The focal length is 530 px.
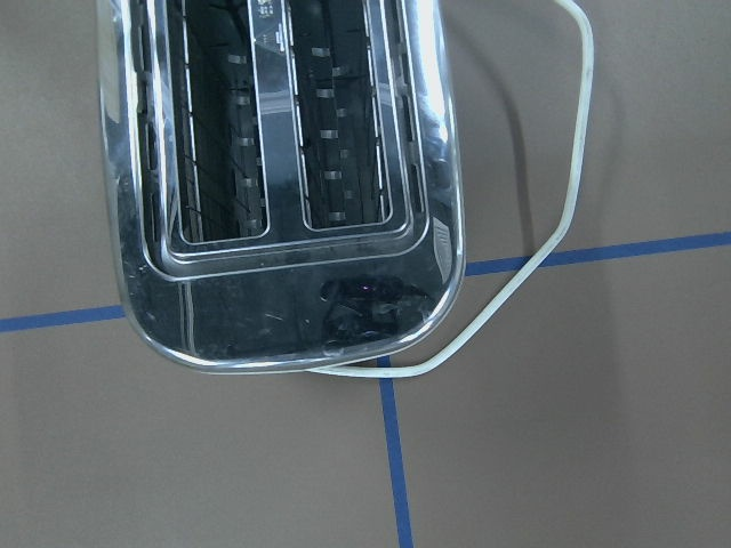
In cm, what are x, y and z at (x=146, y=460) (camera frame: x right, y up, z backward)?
(-16.2, -13.6, -39.1)

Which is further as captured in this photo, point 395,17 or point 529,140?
point 529,140

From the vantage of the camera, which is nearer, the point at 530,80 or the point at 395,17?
the point at 395,17

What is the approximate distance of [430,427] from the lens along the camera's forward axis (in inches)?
15.46

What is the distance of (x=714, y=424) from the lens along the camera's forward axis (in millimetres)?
391

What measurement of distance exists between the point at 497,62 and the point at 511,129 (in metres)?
0.056

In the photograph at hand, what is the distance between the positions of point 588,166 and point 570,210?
0.041 metres

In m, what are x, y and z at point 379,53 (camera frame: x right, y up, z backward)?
(0.006, 0.098, -0.232)

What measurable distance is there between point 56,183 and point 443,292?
343 mm

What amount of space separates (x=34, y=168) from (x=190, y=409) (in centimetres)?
22.5

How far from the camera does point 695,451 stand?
38.9 centimetres

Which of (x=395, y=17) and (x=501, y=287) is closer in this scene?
(x=395, y=17)

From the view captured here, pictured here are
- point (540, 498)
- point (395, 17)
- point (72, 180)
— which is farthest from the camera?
point (72, 180)

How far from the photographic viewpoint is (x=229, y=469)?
39.0cm

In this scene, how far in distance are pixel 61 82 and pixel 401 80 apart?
32.7cm

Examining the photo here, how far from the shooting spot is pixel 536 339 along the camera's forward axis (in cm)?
39.8

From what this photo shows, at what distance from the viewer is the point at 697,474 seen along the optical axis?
15.25 inches

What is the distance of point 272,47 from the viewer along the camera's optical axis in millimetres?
230

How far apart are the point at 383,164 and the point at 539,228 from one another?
218 millimetres

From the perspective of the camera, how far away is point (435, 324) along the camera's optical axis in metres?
0.223

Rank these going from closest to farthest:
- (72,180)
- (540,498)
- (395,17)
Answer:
(395,17) < (540,498) < (72,180)

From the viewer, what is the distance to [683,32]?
42.0 centimetres

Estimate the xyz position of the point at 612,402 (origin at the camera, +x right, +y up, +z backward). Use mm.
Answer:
(183, -94, -393)
